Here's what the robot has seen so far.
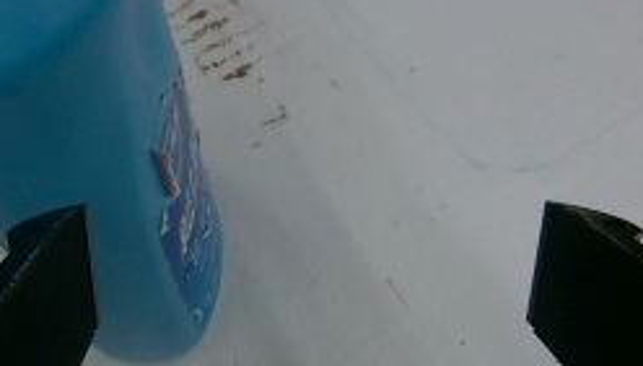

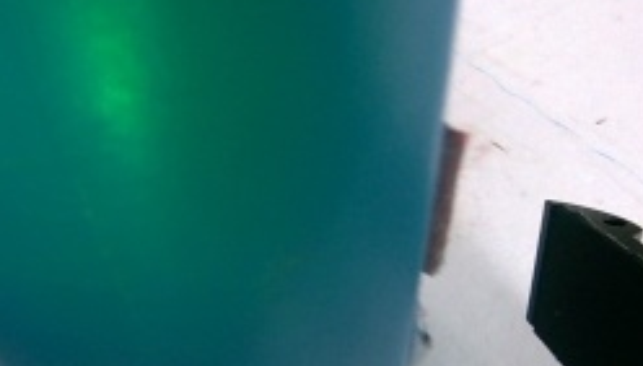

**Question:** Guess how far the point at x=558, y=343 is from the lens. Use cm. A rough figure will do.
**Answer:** 10

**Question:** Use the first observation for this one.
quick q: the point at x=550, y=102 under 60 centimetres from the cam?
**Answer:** Yes

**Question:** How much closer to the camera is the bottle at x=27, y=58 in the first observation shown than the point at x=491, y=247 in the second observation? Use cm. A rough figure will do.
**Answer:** 9

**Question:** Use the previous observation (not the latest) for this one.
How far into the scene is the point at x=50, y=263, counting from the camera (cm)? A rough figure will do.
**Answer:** 8

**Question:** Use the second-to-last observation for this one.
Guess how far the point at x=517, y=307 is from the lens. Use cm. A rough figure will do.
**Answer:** 23

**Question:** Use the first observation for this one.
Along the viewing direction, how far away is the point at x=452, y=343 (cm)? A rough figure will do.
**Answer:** 22

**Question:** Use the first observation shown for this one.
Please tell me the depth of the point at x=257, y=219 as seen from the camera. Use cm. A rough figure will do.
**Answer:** 24

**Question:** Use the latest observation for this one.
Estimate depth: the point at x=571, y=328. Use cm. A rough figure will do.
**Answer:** 10

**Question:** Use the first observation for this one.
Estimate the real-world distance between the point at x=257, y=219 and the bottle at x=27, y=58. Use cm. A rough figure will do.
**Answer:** 15

